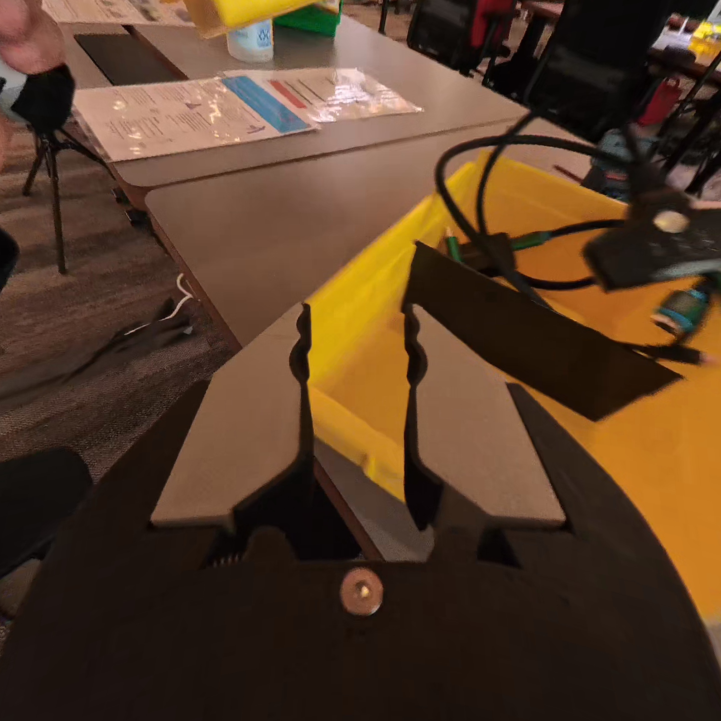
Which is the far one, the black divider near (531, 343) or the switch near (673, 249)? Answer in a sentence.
Between the switch near (673, 249) and the black divider near (531, 343), the one that lies farther from the camera is the black divider.
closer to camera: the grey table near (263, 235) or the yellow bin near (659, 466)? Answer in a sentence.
Looking at the grey table near (263, 235) and the yellow bin near (659, 466), the camera sits closer to the yellow bin.
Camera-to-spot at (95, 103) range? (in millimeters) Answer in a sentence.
The range from the camera to the spot at (95, 103) is 471 millimeters.
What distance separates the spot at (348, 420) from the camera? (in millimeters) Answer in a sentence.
The estimated depth of the spot at (348, 420) from the camera is 195 millimeters.
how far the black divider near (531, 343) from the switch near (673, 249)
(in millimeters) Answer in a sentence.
The actual distance between the black divider near (531, 343) and the switch near (673, 249) is close to 99 millimeters.
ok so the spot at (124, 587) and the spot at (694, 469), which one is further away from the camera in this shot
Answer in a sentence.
Comparing how far the spot at (124, 587) and the spot at (694, 469) are from the camera, the farther is the spot at (694, 469).
